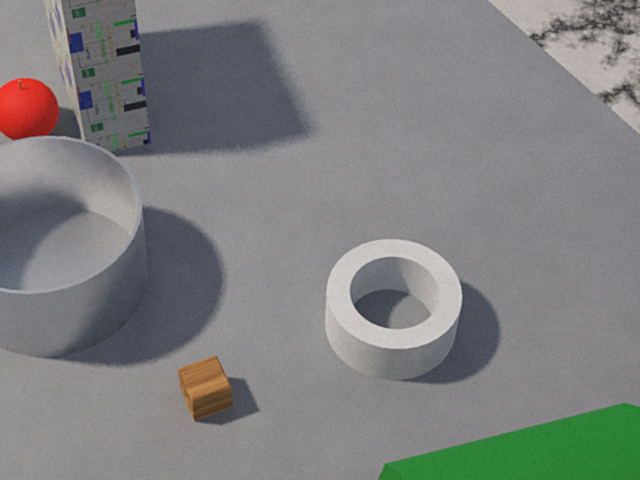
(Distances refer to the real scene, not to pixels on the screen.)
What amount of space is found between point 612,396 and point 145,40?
0.602 m

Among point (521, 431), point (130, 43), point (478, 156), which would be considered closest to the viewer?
point (521, 431)

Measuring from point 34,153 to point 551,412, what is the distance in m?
0.499

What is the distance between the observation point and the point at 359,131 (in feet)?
4.117

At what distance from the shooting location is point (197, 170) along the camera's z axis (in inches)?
47.93

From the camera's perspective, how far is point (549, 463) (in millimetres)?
534

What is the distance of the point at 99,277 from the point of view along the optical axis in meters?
1.025

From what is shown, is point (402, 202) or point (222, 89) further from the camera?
point (222, 89)

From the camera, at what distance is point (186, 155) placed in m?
1.229

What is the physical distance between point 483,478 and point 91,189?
2.282 feet

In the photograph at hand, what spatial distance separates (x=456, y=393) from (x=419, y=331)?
6.6 centimetres

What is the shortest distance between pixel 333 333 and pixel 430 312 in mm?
97

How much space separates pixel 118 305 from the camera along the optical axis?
42.34 inches

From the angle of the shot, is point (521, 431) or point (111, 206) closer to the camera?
point (521, 431)

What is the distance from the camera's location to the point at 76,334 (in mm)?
1065

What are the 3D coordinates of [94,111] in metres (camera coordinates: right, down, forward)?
(-0.209, -0.119, 1.179)

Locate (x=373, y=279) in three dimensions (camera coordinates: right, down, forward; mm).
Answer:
(47, 35, 1119)

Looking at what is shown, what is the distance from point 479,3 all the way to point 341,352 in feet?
1.588

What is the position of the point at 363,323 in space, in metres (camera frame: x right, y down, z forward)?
(0.036, 0.069, 1.054)

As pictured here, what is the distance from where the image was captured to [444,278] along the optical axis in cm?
108.6

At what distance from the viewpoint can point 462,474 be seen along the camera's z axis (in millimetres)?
534

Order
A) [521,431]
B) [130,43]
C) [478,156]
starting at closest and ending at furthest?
[521,431] → [130,43] → [478,156]
